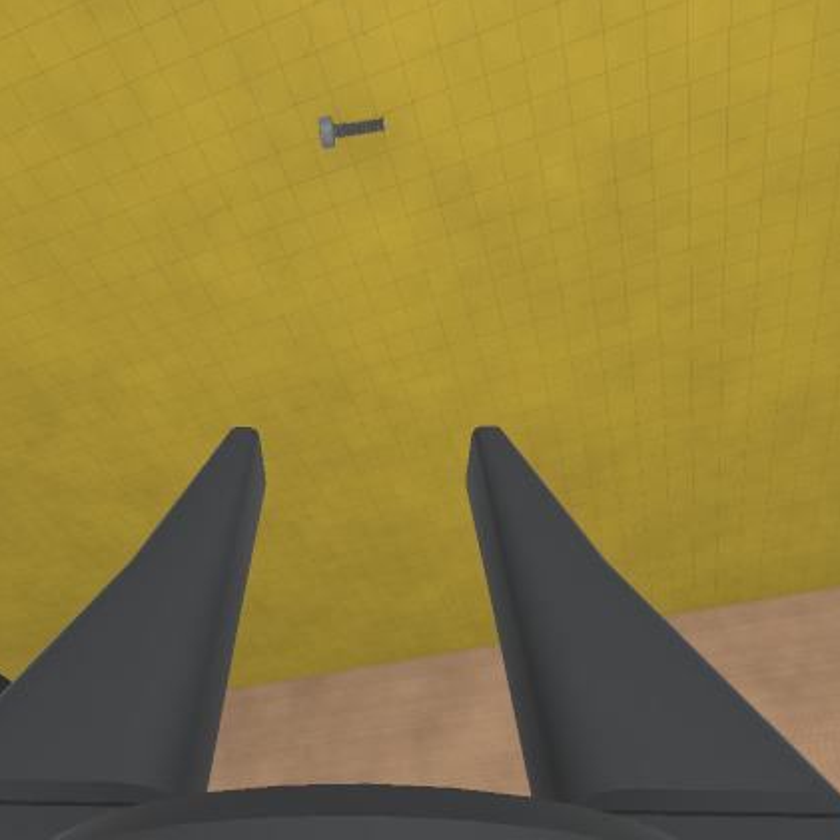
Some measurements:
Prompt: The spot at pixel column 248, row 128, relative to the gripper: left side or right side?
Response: Left

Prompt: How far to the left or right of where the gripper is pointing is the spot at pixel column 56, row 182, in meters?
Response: Left by 0.169 m

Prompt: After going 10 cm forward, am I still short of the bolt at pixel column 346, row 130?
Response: Yes

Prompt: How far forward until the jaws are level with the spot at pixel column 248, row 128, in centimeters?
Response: 24.3 cm

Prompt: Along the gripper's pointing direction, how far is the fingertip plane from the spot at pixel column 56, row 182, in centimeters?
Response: 24.1 cm

